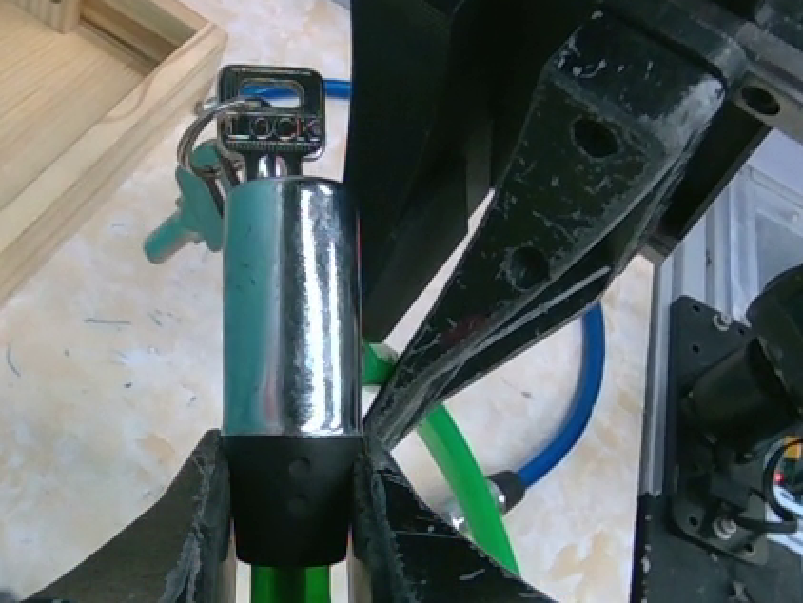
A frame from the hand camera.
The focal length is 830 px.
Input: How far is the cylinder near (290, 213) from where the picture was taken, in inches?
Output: That's 4.8 in.
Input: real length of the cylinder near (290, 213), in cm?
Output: Looks like 3.9 cm.
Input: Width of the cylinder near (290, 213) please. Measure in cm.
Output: Best guess: 2.1 cm.
